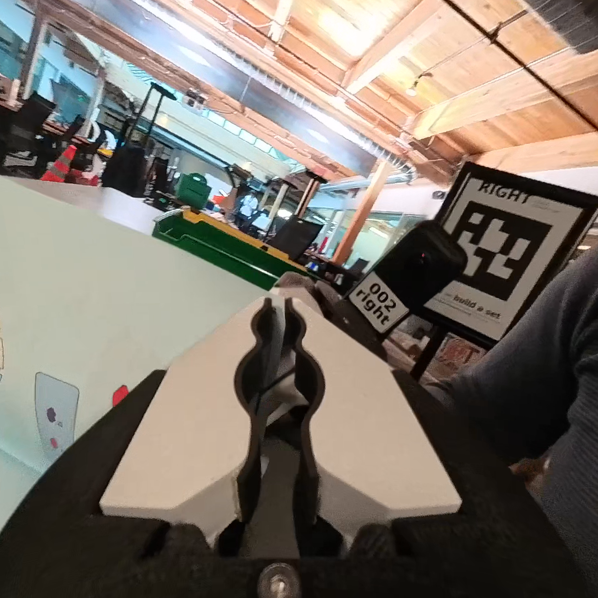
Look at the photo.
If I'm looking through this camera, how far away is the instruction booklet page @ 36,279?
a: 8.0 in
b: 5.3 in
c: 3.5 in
b: 5.3 in
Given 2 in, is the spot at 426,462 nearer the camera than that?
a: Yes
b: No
b: No
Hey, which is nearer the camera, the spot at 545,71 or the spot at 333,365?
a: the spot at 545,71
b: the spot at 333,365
b: the spot at 333,365
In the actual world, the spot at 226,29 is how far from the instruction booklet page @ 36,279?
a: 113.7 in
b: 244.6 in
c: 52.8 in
b: 244.6 in
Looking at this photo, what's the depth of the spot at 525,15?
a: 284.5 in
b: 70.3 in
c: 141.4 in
c: 141.4 in
